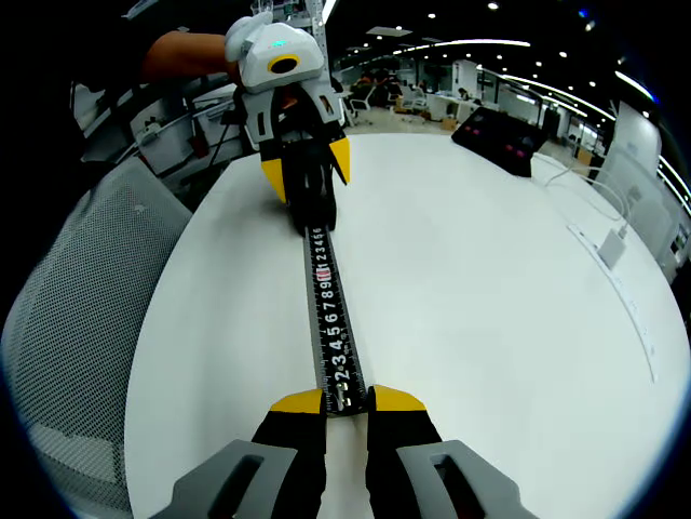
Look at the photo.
<question>Could a parallel gripper set to 5 centimetres close around the black tape measure?</question>
<answer>Yes</answer>
<question>The black tape measure — depth?</question>
<answer>12.7 centimetres</answer>
